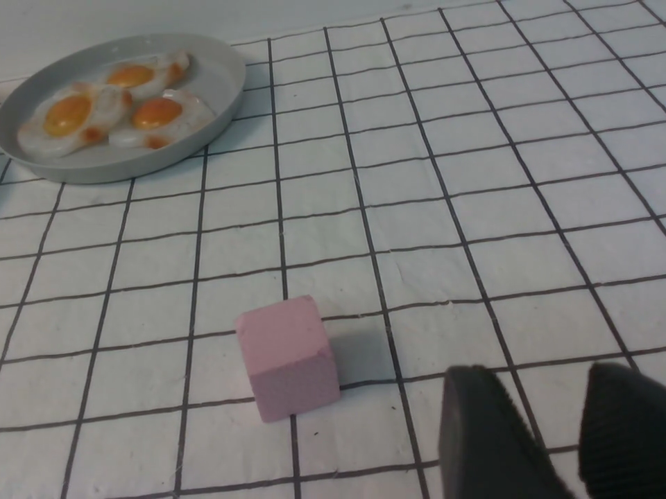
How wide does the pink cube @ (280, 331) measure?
Approx. 0.034m.
